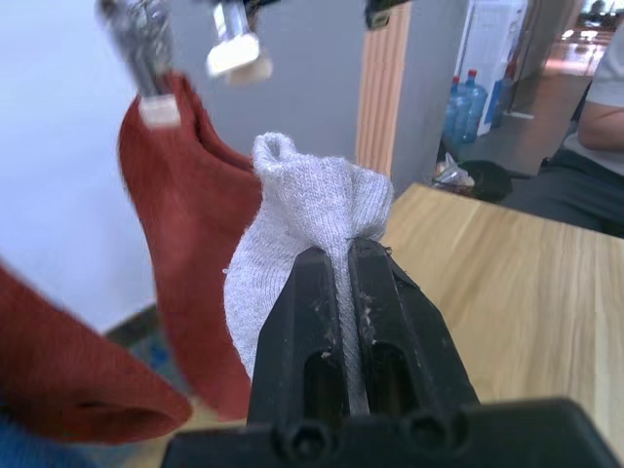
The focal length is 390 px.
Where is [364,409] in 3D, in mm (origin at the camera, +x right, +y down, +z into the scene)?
(11, 34, 74)

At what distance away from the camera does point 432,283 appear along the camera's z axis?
399 mm

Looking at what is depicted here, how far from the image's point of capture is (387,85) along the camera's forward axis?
1.377 feet

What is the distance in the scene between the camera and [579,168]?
90.5 centimetres

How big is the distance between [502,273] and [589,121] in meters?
0.682

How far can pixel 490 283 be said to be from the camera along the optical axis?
0.404 metres

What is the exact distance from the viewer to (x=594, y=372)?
317 millimetres

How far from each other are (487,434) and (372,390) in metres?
0.024

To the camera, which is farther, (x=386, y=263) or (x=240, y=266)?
(x=240, y=266)

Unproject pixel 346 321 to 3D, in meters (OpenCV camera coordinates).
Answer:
(0.008, 0.019, 0.081)

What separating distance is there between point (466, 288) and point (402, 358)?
0.368 m

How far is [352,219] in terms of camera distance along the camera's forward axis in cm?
9.8

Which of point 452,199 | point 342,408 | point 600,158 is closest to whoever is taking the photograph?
point 342,408

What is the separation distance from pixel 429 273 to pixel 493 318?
0.078 m

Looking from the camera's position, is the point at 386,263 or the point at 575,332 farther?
the point at 575,332

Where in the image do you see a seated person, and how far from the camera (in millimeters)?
(600, 97), 830 millimeters

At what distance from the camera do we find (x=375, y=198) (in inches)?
4.07

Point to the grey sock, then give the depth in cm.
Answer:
(312, 205), 9.6 cm

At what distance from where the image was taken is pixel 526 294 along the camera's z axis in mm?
391
